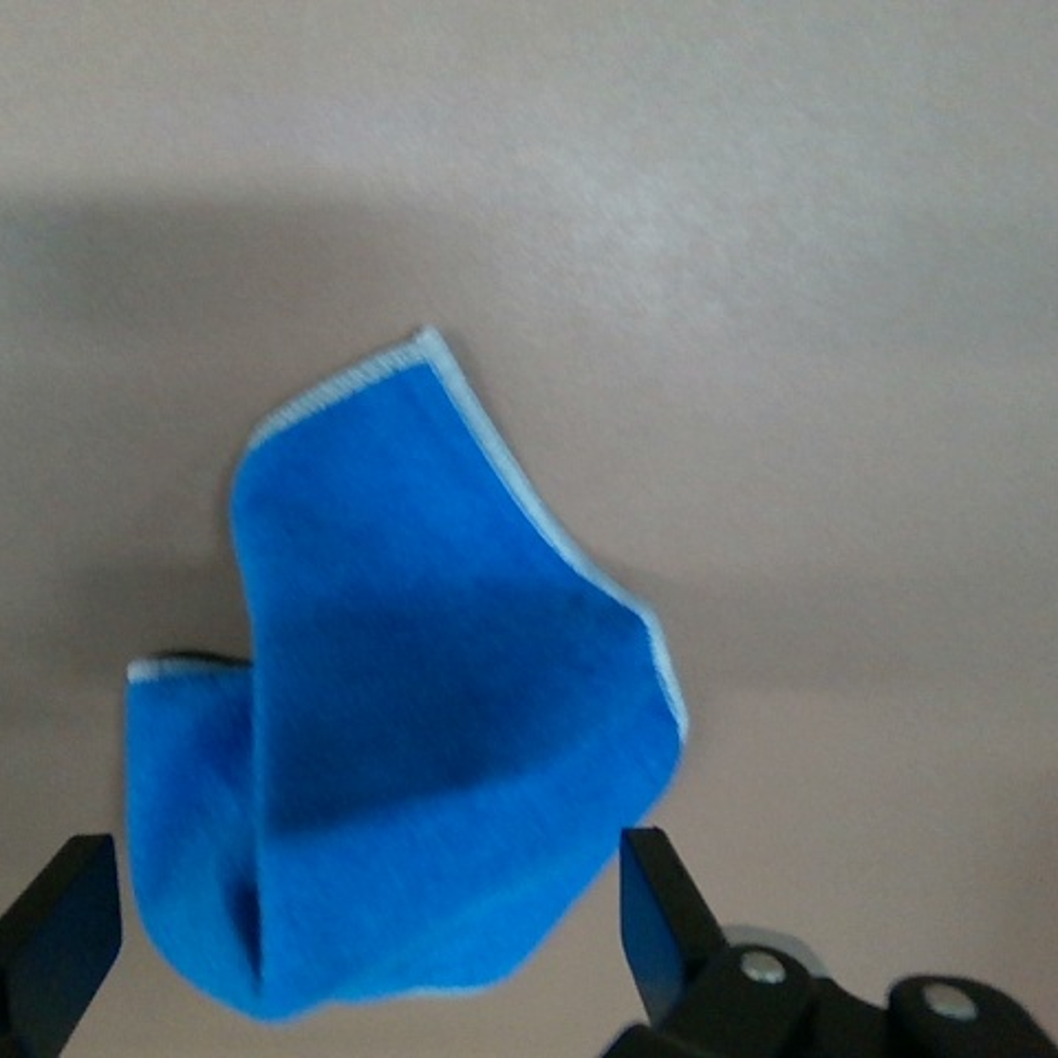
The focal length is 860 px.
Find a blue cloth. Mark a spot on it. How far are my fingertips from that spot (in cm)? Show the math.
Where the fingertips would meet: pixel (372, 843), depth ≈ 16.4 cm
Blue cloth: pixel (371, 810), depth ≈ 20.5 cm
Ahead = object depth − fingertip depth = 20.5 − 16.4 = 4.1 cm
Right of the fingertips ≈ -0.3 cm
Down from the fingertips ≈ 0.7 cm
Distance = √(ahead² + right² + down²) = √(4.1² + (-0.3)² + 0.7²) = 4.2 cm
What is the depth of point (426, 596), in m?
0.222
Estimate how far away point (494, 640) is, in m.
0.222
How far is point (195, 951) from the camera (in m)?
0.214
